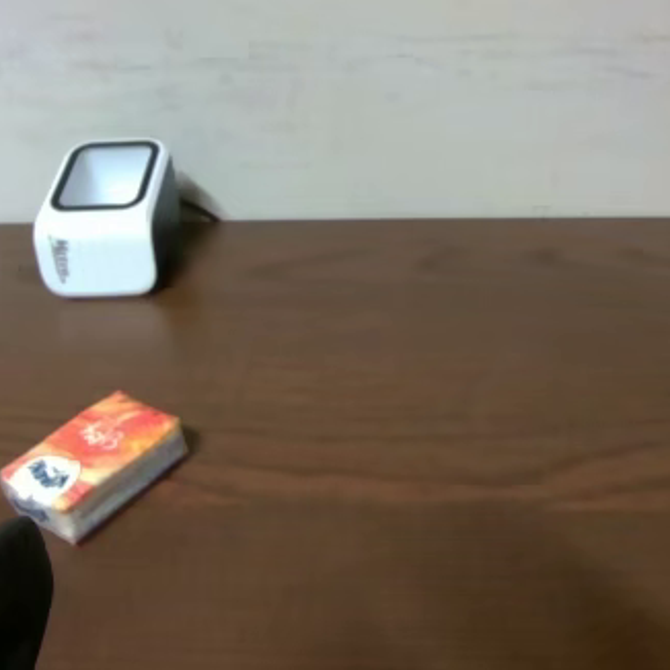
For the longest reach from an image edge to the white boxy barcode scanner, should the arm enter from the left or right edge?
Right.
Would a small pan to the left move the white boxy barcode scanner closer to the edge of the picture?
No.
